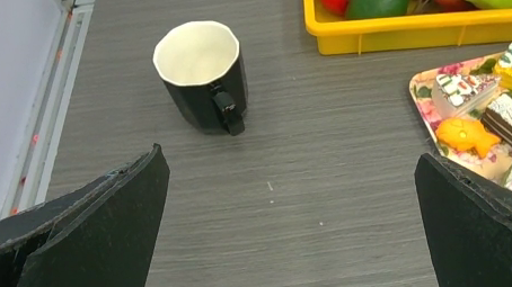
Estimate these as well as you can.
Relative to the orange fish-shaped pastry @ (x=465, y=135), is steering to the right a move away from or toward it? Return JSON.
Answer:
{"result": "toward"}
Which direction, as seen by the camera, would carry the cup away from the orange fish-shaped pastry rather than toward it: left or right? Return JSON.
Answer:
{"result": "left"}
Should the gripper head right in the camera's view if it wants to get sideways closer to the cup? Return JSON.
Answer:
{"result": "no"}
